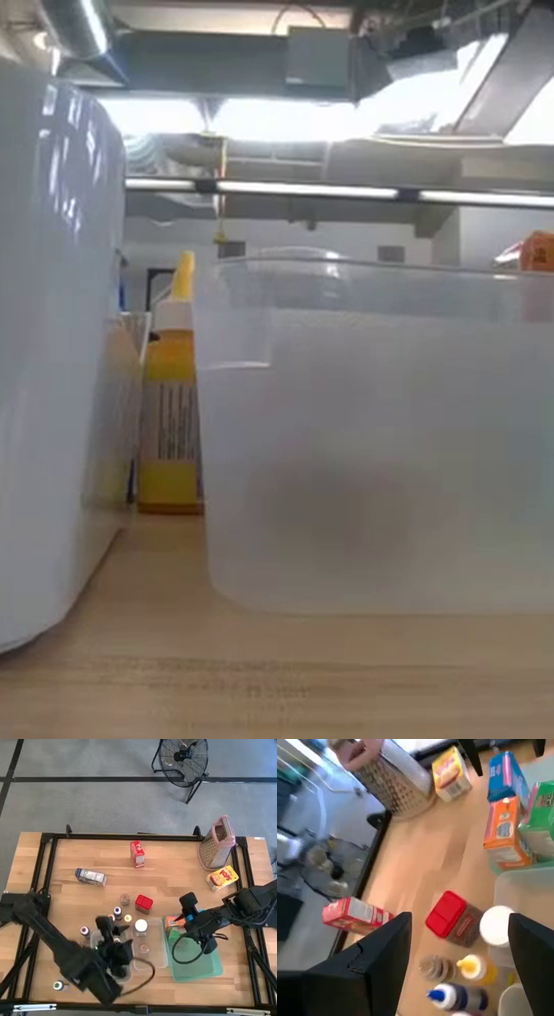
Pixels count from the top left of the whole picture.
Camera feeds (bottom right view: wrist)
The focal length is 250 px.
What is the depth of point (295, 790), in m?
4.103
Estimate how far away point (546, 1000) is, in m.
0.076
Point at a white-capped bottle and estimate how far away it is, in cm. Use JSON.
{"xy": [495, 926], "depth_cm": 27.9}
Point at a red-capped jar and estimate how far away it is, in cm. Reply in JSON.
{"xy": [448, 916], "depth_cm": 35.8}
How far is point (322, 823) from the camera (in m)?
3.322
